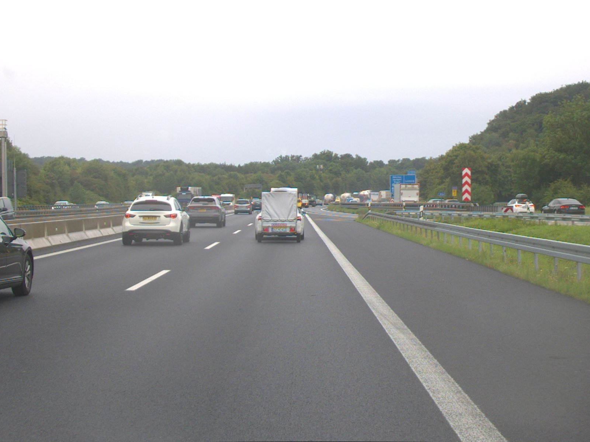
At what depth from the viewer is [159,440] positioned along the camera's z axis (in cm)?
800

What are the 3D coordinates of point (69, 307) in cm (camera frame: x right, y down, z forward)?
(-314, 119, 1763)

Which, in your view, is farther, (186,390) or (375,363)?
(375,363)

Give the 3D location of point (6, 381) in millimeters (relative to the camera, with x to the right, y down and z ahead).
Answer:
(-2400, 1331, 10565)

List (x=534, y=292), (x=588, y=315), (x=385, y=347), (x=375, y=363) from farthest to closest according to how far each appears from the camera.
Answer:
1. (x=534, y=292)
2. (x=588, y=315)
3. (x=385, y=347)
4. (x=375, y=363)

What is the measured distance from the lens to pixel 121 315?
1649 cm

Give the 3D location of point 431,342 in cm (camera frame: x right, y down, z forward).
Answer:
(142, 126, 1313)

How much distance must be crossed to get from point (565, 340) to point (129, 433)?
6.88m

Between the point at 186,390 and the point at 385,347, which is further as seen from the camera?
the point at 385,347

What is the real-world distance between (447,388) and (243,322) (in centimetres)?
598

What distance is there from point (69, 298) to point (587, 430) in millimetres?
11789

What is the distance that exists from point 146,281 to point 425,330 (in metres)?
9.31

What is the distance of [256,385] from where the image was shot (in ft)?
33.3

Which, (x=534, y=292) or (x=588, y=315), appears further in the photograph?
(x=534, y=292)

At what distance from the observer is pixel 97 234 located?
46.1 meters

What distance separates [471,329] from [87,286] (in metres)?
8.91

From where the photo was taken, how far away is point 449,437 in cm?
810

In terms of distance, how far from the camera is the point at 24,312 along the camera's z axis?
16831mm

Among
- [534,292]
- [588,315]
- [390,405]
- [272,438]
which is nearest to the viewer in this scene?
[272,438]

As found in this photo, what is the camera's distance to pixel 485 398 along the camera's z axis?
32.2 feet

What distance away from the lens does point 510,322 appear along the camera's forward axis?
1572 cm

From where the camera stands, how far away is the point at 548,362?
465 inches

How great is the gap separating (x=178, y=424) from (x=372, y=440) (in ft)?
4.63
